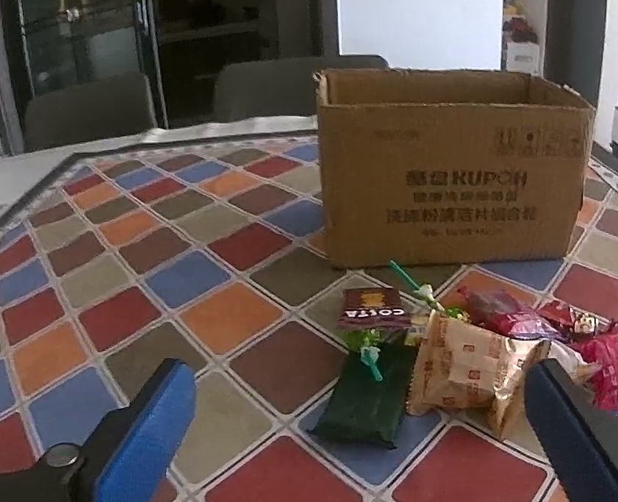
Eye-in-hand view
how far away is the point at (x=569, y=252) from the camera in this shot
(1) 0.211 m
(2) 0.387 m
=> 2
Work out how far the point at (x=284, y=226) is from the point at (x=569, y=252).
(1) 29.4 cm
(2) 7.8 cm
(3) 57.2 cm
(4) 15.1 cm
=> 1
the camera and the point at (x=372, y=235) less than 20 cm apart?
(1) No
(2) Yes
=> 1
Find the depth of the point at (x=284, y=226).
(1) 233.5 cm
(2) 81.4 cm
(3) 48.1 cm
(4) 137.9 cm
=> 3
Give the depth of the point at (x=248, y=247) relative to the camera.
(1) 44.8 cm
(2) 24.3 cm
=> 1
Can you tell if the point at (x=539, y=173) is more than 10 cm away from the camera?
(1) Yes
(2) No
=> 1
